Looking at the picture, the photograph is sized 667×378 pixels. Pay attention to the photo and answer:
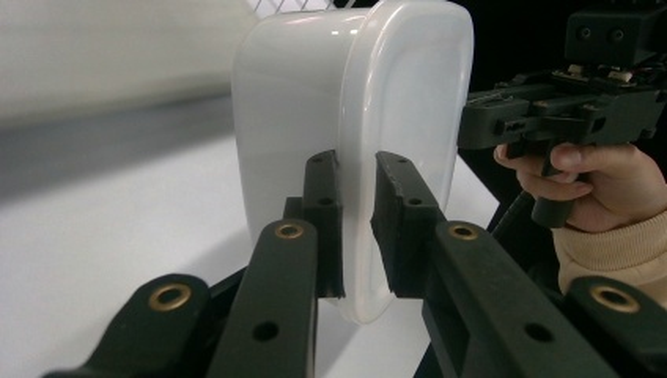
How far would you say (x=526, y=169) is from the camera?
0.238 m

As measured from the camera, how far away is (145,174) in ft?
0.771

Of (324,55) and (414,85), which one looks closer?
(324,55)

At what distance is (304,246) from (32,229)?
0.190m

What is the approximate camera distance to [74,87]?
22.3 centimetres

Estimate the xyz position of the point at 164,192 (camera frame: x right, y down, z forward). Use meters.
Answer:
(-0.117, 0.003, 0.236)

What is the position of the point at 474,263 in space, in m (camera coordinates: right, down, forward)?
(0.027, 0.014, 0.065)

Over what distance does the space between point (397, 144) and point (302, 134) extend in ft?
0.161

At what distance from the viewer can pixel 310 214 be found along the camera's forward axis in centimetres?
8.3

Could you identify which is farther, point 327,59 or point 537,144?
point 537,144

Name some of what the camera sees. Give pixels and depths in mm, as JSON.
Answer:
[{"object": "container", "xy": [357, 158], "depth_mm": 118}]

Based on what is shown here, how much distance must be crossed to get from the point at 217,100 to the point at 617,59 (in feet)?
0.960

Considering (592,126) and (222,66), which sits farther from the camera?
(222,66)

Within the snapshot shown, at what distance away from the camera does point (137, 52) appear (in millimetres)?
271

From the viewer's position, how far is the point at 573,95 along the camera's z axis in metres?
0.204

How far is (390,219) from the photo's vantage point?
89 mm

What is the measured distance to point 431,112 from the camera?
17.7cm

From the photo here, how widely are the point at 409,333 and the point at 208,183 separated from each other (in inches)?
8.39
